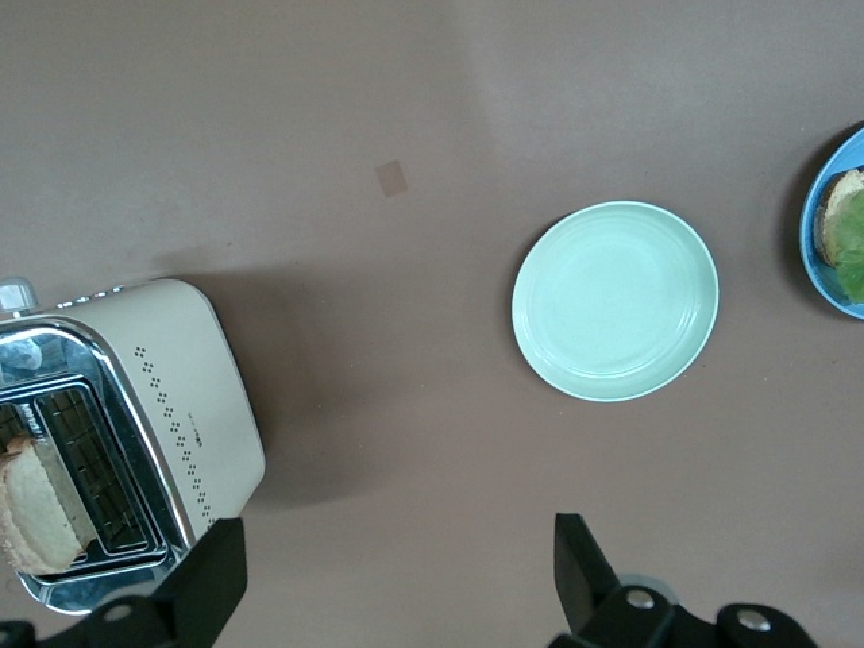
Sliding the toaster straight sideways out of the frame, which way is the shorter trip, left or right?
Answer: Left
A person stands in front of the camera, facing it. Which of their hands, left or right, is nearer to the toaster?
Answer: Right
